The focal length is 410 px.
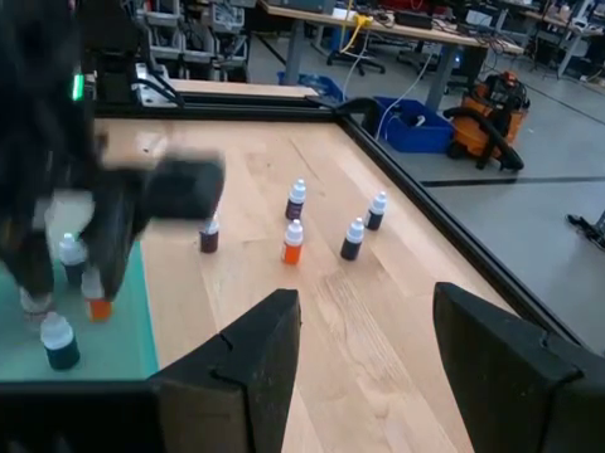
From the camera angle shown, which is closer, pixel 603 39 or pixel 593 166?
pixel 593 166

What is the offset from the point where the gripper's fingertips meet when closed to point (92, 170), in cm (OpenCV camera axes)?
(-13.0, -4.9, 11.7)

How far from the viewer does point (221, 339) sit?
72 millimetres

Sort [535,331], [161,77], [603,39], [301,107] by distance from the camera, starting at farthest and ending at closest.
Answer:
[603,39], [301,107], [161,77], [535,331]

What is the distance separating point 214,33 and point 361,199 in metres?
1.923

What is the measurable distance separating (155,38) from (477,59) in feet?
8.470

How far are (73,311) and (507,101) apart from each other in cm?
280.2

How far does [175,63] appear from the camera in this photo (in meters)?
2.109

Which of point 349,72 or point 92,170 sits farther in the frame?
point 349,72

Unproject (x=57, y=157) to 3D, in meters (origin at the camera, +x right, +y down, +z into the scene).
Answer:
(-0.116, -0.033, 0.199)

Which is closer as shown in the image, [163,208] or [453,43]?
[163,208]

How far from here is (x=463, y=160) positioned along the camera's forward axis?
2838 mm

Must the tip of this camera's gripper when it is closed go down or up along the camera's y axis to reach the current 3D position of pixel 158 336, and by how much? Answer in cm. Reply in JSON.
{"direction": "down", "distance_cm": 6.8}

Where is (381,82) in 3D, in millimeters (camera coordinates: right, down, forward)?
(706, -1287, 3586)

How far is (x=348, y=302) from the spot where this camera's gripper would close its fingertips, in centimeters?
28.6

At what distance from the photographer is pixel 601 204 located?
8.605ft

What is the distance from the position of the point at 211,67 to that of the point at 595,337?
2.205m

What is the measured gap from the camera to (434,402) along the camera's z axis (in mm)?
312

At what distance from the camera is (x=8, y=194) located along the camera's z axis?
0.548ft

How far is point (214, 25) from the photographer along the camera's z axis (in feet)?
6.876

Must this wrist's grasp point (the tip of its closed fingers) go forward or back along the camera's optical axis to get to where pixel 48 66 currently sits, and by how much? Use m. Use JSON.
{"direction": "forward", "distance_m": 0.079}

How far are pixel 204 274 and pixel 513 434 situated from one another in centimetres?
34.7

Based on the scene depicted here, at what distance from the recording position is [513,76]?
8.630ft

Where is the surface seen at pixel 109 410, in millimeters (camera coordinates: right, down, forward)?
(-16, 16, 35)

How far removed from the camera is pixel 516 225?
2218 mm

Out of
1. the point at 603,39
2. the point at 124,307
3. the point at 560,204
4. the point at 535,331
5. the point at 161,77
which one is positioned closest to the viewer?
the point at 535,331

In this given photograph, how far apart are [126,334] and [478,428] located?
0.303 m
